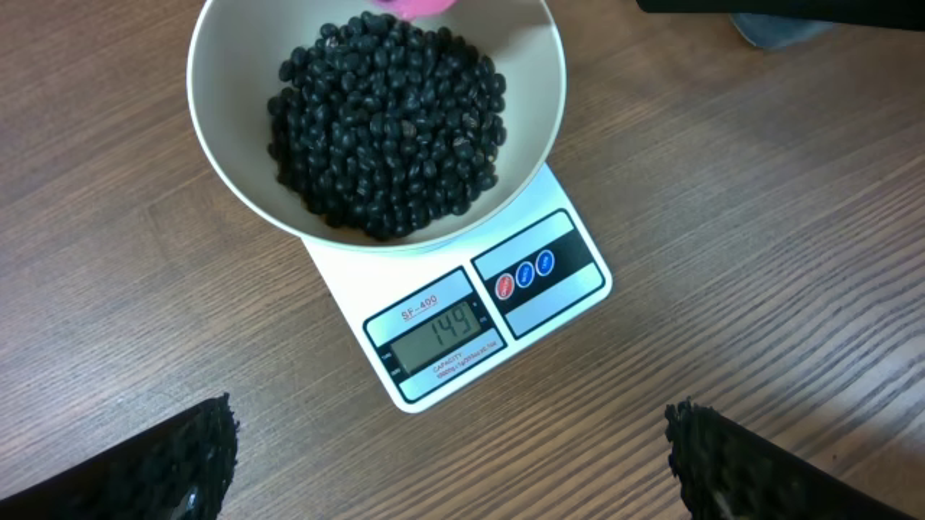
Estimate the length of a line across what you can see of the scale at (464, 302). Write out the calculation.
Actual size ~ 15.1 cm
Edges: (355, 332), (574, 209)
Size in pixels = sqrt((574 - 355)**2 + (332 - 209)**2) = 251 px
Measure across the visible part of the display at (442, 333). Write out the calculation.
Actual size ~ 5.0 cm
Edges: (399, 359), (473, 315)
Size in pixels = sqrt((473 - 399)**2 + (359 - 315)**2) = 86 px
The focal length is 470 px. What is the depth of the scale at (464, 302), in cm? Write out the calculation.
Distance from the camera = focal length * actual size / size in pixels = 470 * 15.1 / 251 = 28.3 cm
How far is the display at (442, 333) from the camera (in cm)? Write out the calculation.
Distance from the camera = focal length * actual size / size in pixels = 470 * 5.0 / 86 = 27.3 cm
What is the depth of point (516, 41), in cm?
24.6
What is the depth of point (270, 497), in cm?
27.1
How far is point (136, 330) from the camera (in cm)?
27.9
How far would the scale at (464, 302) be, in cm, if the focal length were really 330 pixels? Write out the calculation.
Distance from the camera = focal length * actual size / size in pixels = 330 * 15.1 / 251 = 19.9 cm
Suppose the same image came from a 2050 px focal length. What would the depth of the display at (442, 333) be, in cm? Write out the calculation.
Distance from the camera = focal length * actual size / size in pixels = 2050 * 5.0 / 86 = 119.2 cm
